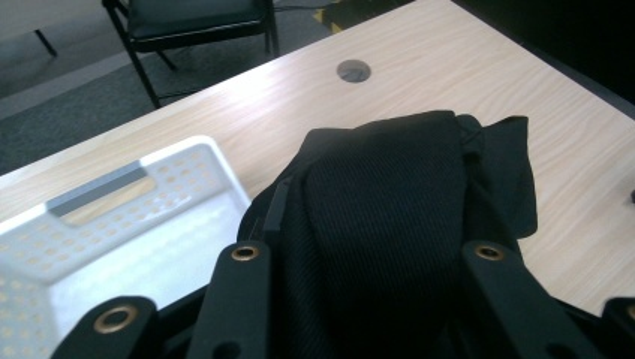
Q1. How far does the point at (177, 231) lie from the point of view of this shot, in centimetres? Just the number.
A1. 33.9

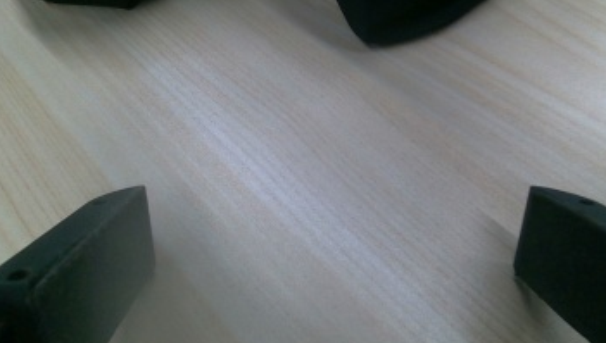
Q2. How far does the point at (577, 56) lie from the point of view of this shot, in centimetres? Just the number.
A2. 13.1

